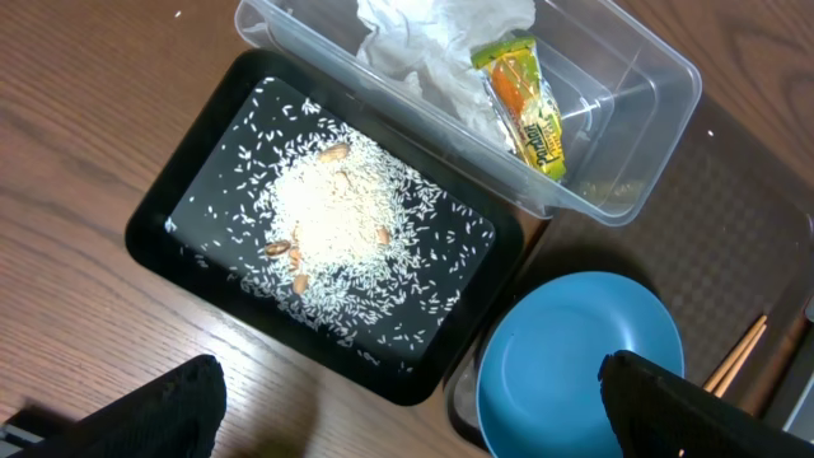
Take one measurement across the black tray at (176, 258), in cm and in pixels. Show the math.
Physical size ≈ 29.7 cm
Opposite edges: (183, 141), (483, 316)
Size in pixels = √((483 − 183)² + (316 − 141)²) = 347 px
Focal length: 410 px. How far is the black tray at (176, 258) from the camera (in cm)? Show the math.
Depth = focal length × physical size / size in pixels = 410 × 29.7 / 347 = 35.1 cm
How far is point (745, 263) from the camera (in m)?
0.441
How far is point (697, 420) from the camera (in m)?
0.066
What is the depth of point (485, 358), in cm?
37.3
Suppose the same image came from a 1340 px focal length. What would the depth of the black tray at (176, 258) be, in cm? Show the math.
Depth = focal length × physical size / size in pixels = 1340 × 29.7 / 347 = 114.7 cm
